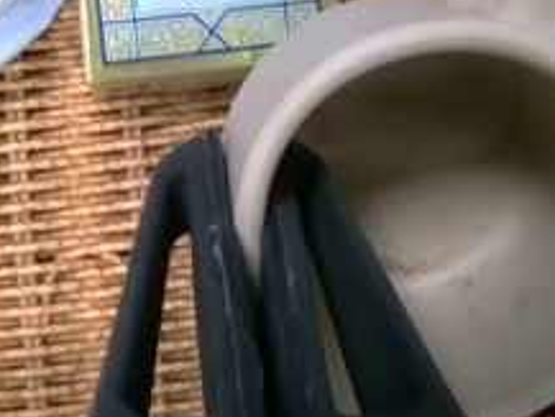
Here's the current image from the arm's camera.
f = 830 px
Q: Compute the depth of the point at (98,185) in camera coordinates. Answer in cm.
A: 21.0 centimetres.
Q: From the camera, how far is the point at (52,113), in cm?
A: 21.1 centimetres.
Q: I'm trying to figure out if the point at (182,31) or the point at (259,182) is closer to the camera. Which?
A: The point at (259,182).
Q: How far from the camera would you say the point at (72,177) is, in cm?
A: 21.1 centimetres.
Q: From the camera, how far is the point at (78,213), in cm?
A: 21.0 centimetres.
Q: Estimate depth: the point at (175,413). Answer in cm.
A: 21.1 centimetres.
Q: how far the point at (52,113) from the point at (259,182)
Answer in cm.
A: 12.6 centimetres.
